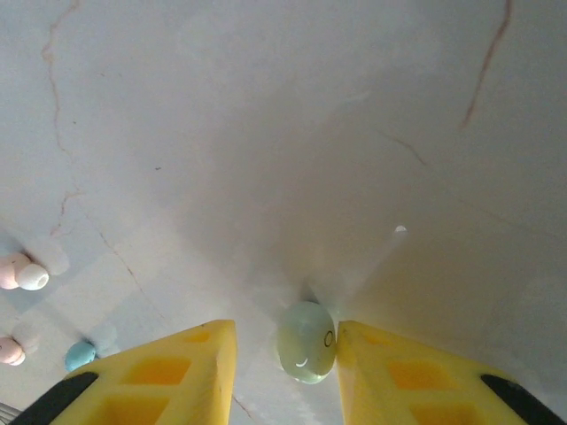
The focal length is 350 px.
range to the loose mint earbud at column 306, row 343 (centimeters) = 9
the loose mint earbud at column 306, row 343 to point column 229, row 190 straight line (centimeters) = 4
depth reading for point column 229, row 190 (centimeters) = 9
point column 190, row 57 z distance from camera (centimeters) = 7
point column 386, row 338 depth (from camera) (centimeters) = 8
point column 190, row 57 / point column 264, row 273 distance (centimeters) = 6
distance from camera to point column 264, row 273 (centimeters) = 10
sensor-to-point column 270, row 179 distance (centimeters) = 8
